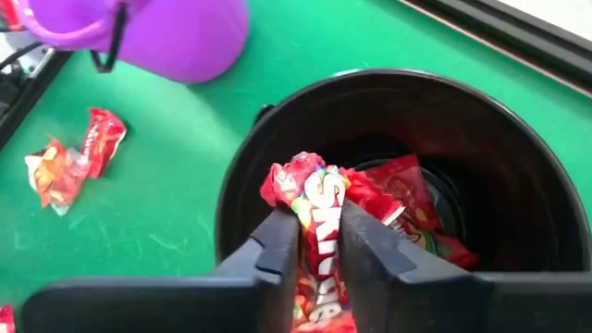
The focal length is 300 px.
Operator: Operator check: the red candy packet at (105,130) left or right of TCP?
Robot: Left
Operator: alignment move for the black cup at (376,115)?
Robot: Right: 3.5 cm / up: 2.2 cm
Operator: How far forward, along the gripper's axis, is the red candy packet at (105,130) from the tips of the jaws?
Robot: 23.8 cm
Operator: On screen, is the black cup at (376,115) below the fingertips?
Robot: No
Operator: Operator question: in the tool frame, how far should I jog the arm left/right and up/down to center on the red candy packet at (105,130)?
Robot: Left: 22.7 cm / down: 2.9 cm
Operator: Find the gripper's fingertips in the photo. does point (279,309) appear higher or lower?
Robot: Lower
